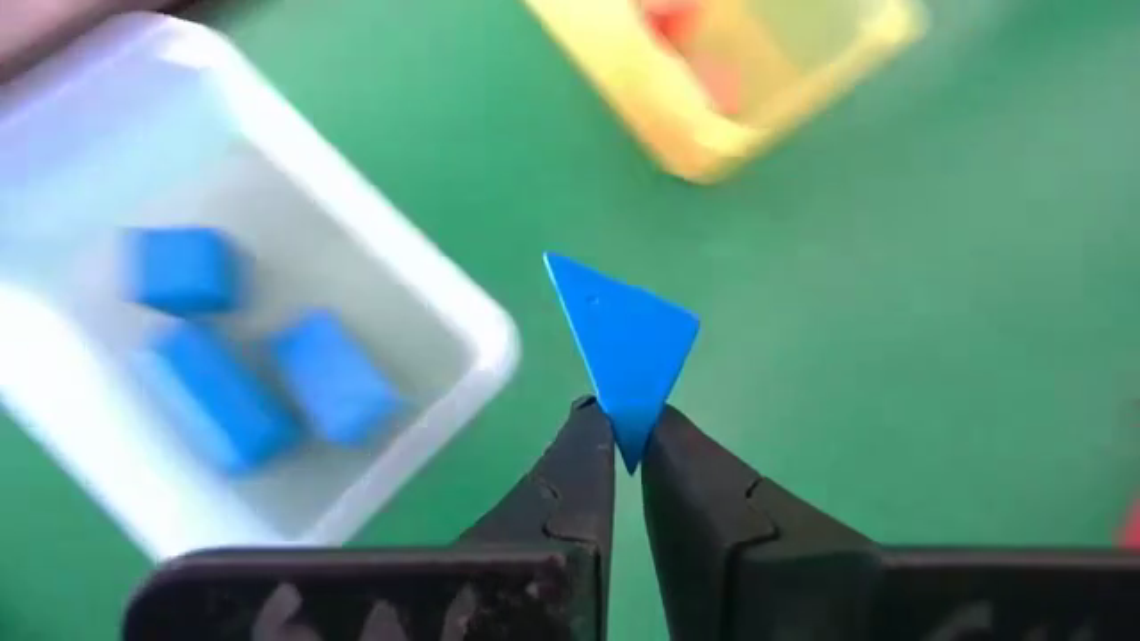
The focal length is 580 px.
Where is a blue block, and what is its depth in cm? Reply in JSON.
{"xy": [346, 397], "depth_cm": 22.9}
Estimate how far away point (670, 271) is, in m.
0.291
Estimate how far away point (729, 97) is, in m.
0.313
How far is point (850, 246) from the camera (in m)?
0.306
